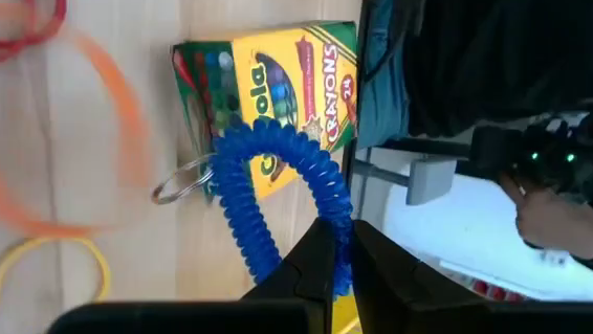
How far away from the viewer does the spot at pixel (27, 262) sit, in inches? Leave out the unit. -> 4.5
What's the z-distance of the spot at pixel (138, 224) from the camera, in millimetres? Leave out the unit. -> 144
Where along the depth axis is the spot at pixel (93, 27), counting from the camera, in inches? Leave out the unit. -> 4.6
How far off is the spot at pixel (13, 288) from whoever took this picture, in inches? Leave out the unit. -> 4.5
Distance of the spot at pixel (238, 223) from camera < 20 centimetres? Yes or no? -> yes
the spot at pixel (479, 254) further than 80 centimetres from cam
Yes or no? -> yes
